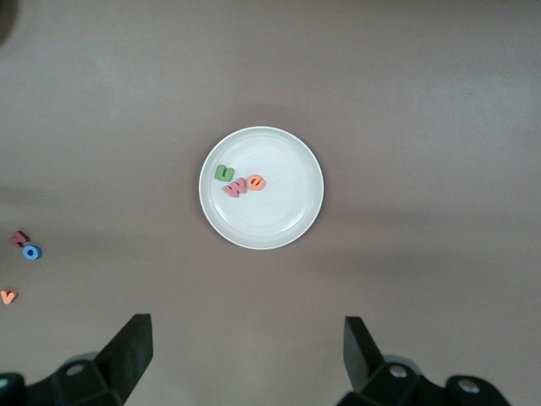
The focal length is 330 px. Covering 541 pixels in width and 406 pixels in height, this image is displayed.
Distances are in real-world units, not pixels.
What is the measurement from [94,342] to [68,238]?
20.5cm

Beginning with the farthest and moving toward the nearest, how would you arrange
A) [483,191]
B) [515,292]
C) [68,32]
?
[515,292], [483,191], [68,32]

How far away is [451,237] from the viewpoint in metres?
0.567

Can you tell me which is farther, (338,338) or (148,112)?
(338,338)

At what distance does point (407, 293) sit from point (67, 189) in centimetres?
61.6

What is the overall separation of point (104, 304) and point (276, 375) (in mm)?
346

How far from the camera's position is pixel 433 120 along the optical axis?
52.7cm

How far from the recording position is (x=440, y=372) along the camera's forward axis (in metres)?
0.623

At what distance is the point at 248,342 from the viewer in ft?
1.986

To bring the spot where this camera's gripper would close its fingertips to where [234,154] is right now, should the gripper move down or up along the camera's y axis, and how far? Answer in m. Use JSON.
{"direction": "up", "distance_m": 0.140}

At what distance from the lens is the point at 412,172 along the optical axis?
0.544 meters

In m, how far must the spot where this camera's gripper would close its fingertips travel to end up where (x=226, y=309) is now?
0.453

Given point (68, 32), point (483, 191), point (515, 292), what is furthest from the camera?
point (515, 292)

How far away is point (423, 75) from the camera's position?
1.682 ft

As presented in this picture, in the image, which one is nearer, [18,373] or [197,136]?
[197,136]

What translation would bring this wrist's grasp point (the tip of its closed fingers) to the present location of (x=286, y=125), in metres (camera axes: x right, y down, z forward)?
(0.034, -0.186, 0.362)

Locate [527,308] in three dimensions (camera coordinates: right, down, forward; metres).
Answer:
(0.470, 0.191, 0.597)

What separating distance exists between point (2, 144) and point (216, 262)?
1.307ft

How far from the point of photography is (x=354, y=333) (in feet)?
0.423

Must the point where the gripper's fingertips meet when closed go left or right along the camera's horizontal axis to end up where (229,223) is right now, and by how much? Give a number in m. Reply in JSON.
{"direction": "left", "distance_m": 0.061}

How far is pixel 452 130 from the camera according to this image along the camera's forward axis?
1.742ft

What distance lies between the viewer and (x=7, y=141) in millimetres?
525

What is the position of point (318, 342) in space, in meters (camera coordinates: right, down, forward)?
(0.085, 0.256, 0.606)

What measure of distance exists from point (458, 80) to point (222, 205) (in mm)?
428

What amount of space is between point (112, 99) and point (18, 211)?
254mm

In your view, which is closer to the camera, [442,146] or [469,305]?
[442,146]

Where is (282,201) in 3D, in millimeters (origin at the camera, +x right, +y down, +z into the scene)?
(17, -4, 545)
